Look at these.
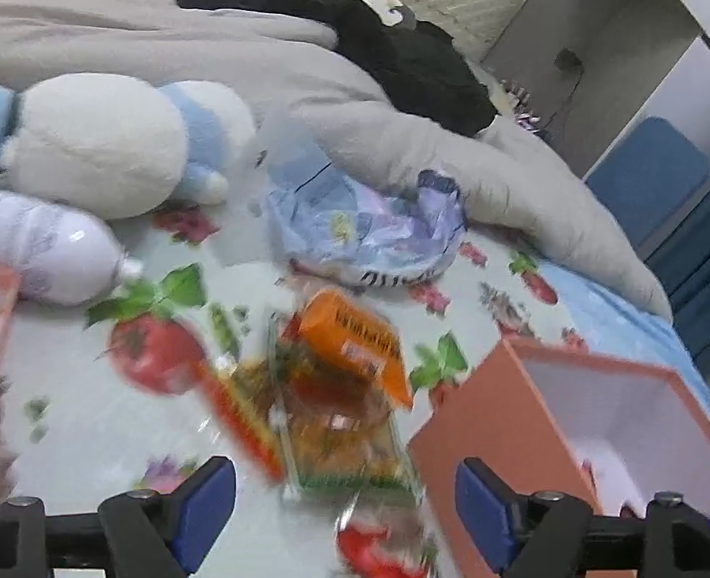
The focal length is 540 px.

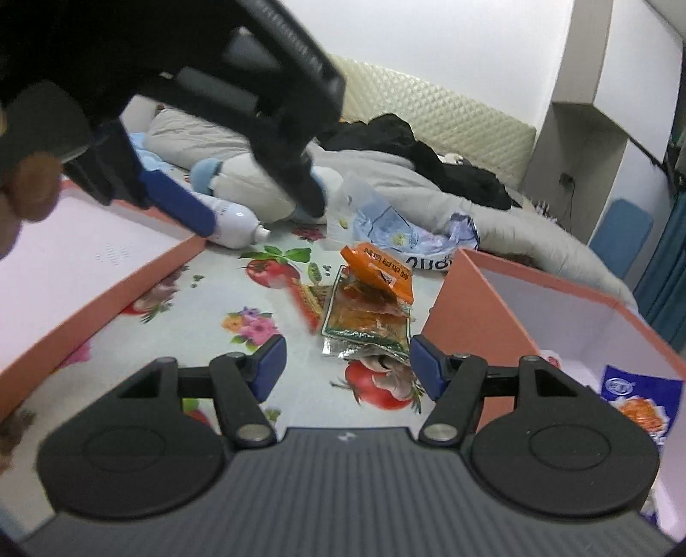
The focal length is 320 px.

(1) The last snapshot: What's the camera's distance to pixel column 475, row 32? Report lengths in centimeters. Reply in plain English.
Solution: Close to 152 centimeters.
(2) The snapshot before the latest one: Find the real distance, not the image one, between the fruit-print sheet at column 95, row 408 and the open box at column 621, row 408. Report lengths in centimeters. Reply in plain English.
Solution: It's about 49 centimeters.
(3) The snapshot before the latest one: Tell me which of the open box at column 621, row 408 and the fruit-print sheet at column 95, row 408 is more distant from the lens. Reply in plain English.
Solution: The farther one is the open box.
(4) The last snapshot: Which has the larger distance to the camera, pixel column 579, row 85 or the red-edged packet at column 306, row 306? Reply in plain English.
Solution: Pixel column 579, row 85 sits farther back.
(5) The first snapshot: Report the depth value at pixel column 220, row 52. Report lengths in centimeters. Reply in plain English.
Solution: 52 centimeters, roughly.
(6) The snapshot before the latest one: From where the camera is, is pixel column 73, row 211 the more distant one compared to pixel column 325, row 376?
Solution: no
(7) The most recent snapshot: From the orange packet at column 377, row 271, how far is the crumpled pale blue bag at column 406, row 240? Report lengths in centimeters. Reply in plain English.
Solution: Roughly 22 centimeters.
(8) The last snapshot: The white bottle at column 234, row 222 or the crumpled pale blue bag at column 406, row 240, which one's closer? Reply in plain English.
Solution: the white bottle
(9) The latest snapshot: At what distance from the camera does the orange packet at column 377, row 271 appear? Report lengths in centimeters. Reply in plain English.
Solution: It's about 36 centimeters away.
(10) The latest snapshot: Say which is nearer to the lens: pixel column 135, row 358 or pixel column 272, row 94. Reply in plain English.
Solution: Pixel column 272, row 94, I think.
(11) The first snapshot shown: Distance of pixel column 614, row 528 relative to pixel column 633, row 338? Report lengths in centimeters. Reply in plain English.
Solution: That's roughly 87 centimeters.
